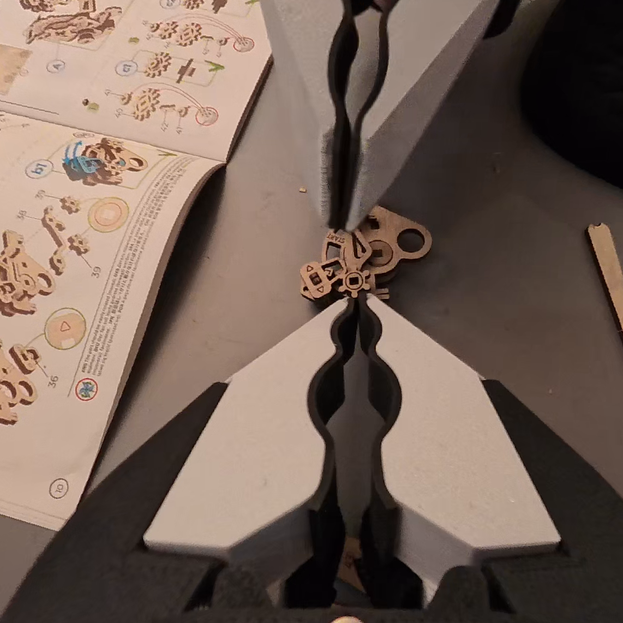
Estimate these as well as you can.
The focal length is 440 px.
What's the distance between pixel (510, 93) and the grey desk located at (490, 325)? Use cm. 11.7 centimeters
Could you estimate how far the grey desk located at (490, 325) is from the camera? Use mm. 161 millimeters
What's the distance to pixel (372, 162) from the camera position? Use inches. 4.5 inches
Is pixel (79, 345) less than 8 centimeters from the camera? no
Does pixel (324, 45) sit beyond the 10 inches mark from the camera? no
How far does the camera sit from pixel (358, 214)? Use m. 0.122 meters
